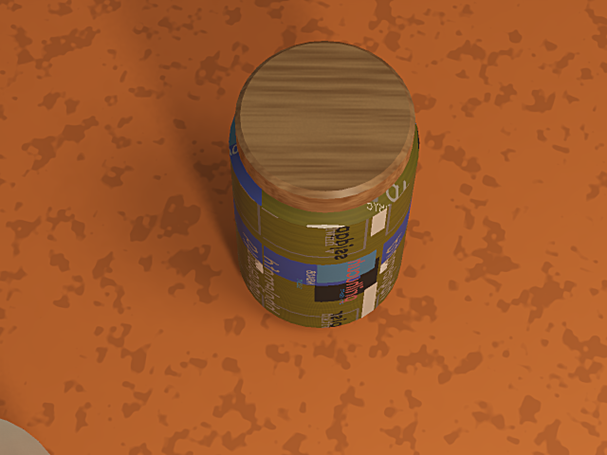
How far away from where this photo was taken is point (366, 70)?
1.774ft

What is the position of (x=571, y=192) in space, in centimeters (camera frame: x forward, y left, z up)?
(65.9, -11.7, 1.5)

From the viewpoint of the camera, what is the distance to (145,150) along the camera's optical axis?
667 mm

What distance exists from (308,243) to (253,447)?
0.105 metres

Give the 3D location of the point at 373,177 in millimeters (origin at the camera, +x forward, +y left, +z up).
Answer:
(522, -24, 17)

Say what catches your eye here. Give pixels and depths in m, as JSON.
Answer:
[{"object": "jar", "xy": [322, 181], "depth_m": 0.522}]

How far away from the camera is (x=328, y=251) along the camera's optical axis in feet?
1.821

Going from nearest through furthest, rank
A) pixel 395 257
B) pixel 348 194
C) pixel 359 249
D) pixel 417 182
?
1. pixel 348 194
2. pixel 359 249
3. pixel 395 257
4. pixel 417 182

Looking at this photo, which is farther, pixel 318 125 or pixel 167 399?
pixel 167 399

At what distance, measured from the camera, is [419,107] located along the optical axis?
26.65 inches

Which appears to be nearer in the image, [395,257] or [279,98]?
[279,98]

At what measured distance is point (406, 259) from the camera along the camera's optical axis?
645mm

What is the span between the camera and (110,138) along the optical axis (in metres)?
0.669

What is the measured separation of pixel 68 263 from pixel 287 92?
0.156 m

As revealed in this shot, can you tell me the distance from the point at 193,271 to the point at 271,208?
113 mm

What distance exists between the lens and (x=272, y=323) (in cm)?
63.2

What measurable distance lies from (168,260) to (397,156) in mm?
154

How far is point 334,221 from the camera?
0.536 m
